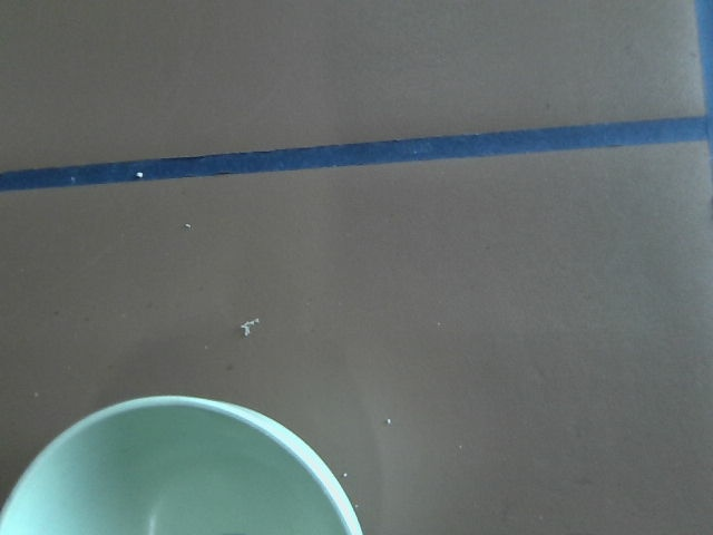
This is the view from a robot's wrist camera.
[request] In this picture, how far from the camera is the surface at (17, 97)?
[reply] 25.7 centimetres.
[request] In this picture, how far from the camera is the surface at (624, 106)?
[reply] 21.3 centimetres.
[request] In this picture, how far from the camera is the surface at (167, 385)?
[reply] 23.2 centimetres.
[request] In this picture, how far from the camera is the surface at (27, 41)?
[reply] 25.9 centimetres.
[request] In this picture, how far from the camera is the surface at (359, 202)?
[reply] 22.6 centimetres.
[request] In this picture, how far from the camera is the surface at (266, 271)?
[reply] 23.0 centimetres.
